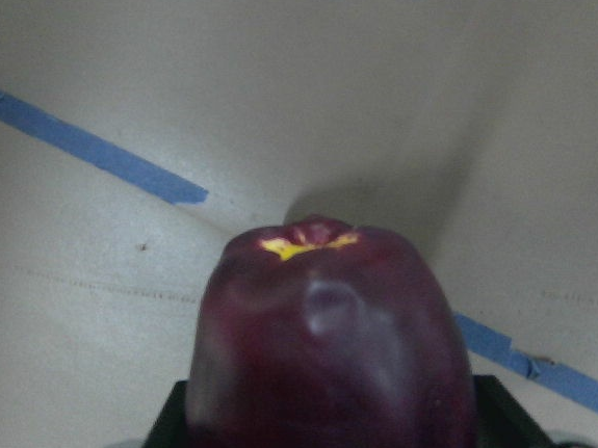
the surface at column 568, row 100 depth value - 13.7 centimetres
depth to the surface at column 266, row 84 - 15.0 centimetres
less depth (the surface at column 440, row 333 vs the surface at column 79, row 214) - the surface at column 440, row 333
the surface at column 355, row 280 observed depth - 10.8 centimetres
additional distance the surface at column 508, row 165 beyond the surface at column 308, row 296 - 3.8 centimetres
